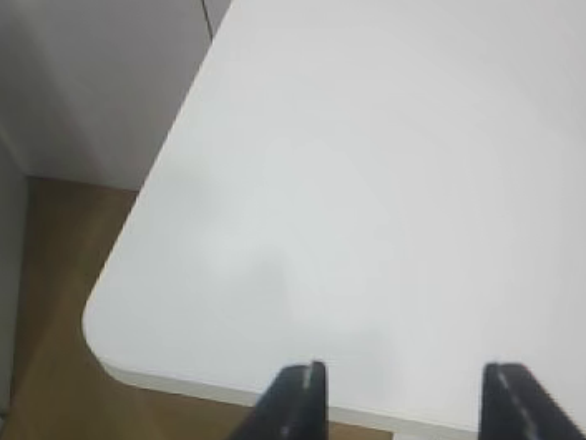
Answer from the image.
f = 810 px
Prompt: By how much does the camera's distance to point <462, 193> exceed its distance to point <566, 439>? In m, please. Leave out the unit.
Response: 0.284

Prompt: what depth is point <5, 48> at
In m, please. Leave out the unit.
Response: 1.061

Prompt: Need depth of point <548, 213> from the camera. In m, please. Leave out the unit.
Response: 0.363

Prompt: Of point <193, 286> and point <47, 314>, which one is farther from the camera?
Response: point <47, 314>

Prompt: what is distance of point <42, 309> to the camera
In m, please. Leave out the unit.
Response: 1.246

